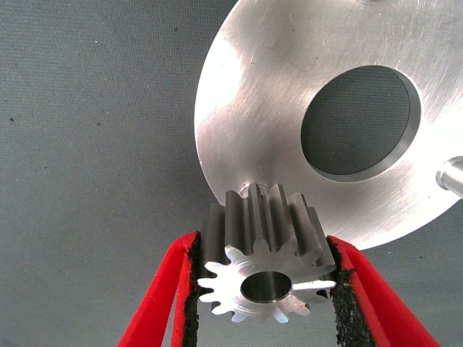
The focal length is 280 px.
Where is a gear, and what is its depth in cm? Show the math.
Pixel: (269, 262)
Endpoints: (202, 252), (330, 254)
Span in the image = sqrt((330 - 202)**2 + (254 - 252)**2) = 128 px
Actual span ~ 3.7 cm
Distance = focal length * actual span / span in the image = 280 * 3.7 / 128 = 8.1 cm
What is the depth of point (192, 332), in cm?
6.9
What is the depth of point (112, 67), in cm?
10.4
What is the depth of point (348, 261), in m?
0.079
